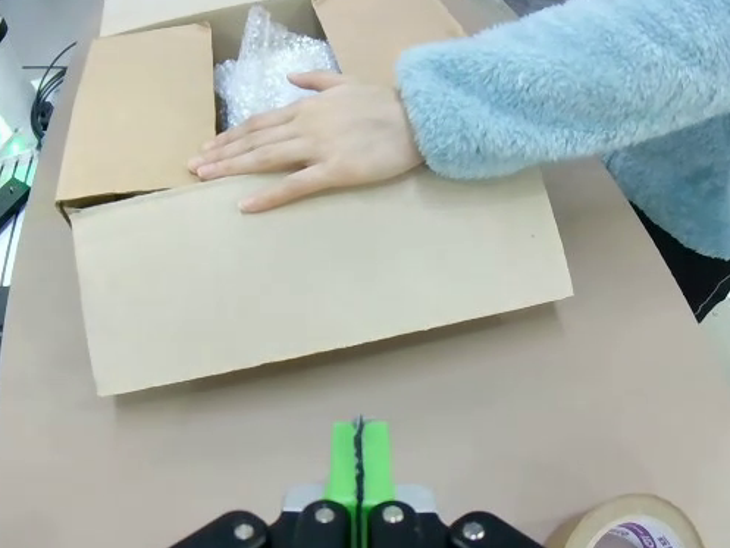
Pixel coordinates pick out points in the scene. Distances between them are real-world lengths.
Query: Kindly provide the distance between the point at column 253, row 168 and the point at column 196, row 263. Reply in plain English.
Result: I'd say 7.3cm.
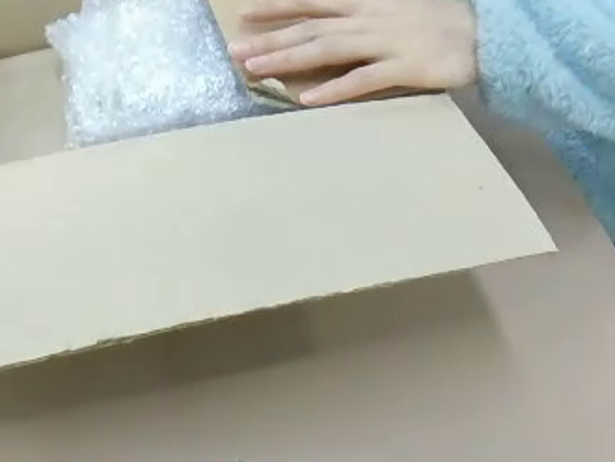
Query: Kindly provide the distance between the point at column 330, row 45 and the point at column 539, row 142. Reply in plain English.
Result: I'd say 23.3cm.
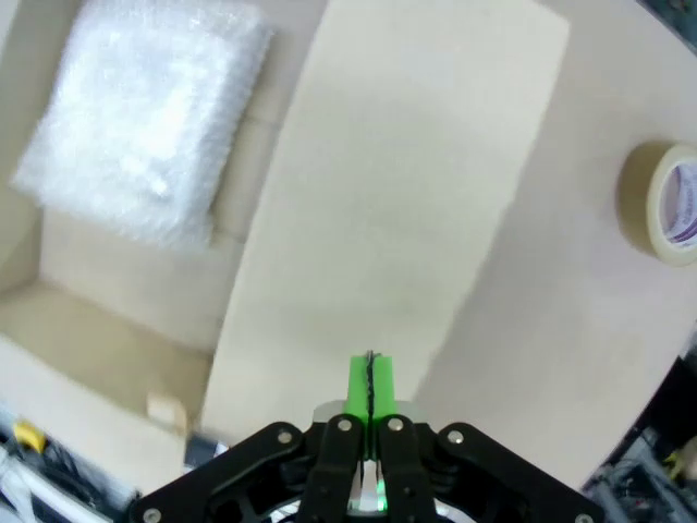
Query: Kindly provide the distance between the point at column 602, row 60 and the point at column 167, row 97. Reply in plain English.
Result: I'd say 35.4cm.
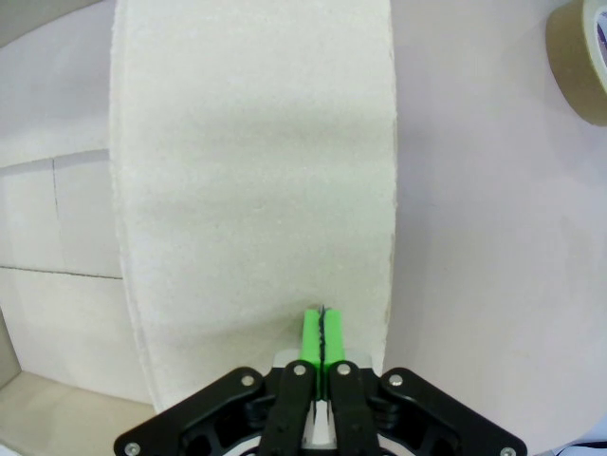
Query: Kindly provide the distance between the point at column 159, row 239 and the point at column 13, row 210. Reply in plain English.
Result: I'd say 22.8cm.
